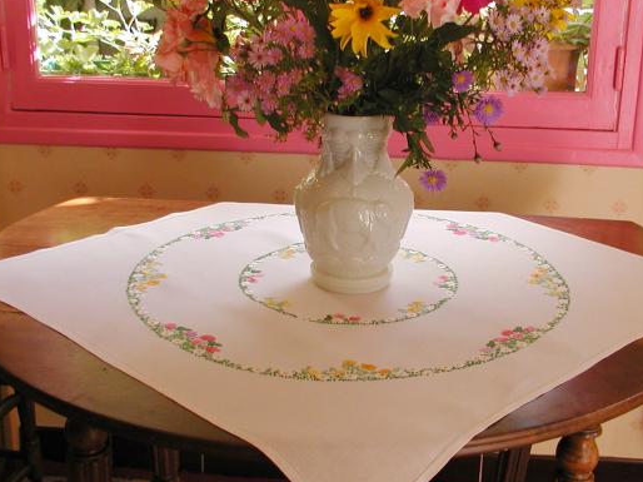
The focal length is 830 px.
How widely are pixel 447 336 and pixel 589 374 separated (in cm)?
19

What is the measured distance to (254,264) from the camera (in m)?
1.38

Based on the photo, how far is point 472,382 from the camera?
38.1 inches

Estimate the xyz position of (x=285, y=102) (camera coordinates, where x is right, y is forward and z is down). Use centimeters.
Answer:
(-5, 111, -19)

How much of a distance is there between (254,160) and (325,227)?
854 millimetres

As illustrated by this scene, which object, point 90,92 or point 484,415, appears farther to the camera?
point 90,92

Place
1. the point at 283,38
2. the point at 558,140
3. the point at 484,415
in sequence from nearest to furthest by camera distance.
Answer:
1. the point at 484,415
2. the point at 283,38
3. the point at 558,140

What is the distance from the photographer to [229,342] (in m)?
1.08

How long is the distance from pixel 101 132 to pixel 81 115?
0.20ft

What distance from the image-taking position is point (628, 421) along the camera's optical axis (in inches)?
82.2

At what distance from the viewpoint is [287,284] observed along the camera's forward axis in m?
1.29

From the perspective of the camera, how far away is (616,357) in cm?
104

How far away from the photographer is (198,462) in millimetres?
2223

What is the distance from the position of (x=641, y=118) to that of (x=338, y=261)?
1.01 meters

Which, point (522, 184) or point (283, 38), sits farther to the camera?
point (522, 184)

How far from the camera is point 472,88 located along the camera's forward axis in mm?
1143

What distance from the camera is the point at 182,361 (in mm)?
1019

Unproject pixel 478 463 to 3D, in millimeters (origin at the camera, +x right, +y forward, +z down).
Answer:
(412, 2149, 584)

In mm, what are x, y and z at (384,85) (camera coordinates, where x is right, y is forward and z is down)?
(86, 1126, -210)

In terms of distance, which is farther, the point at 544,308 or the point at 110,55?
the point at 110,55

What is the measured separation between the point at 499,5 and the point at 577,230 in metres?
0.64

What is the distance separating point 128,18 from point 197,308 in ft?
3.60

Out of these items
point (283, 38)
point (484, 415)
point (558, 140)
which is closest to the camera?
point (484, 415)
